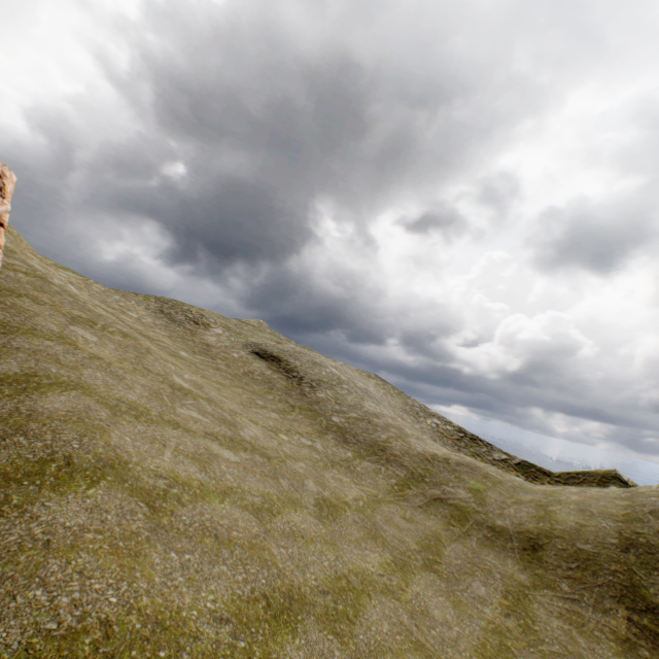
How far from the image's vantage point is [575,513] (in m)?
15.5

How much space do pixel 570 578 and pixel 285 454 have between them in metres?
11.8

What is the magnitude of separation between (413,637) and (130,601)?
6827 millimetres

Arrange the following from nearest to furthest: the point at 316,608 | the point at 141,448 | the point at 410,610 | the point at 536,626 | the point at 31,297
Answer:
1. the point at 316,608
2. the point at 141,448
3. the point at 410,610
4. the point at 536,626
5. the point at 31,297

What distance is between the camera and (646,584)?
11773 millimetres

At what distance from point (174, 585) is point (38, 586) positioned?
190 cm

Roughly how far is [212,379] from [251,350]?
41.2ft

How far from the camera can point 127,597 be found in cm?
470

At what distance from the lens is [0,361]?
799 cm

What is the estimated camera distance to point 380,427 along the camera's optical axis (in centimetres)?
2375

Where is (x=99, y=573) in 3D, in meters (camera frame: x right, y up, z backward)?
(-3.34, -3.53, -4.78)

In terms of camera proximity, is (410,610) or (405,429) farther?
(405,429)

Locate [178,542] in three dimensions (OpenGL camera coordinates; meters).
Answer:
(-2.88, -4.06, -6.29)

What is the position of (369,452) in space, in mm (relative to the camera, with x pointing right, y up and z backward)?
(2410, -7480, -20031)

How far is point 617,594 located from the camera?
37.7 feet

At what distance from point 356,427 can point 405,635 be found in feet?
49.3

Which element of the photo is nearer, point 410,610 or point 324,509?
point 410,610

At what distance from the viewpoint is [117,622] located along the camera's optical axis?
436 centimetres

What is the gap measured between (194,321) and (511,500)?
1327 inches

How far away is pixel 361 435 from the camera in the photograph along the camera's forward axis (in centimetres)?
2205

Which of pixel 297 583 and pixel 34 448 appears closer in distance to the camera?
pixel 34 448

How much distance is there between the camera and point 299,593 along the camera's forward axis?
7164 millimetres

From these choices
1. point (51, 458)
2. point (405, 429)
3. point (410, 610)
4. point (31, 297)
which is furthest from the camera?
point (405, 429)
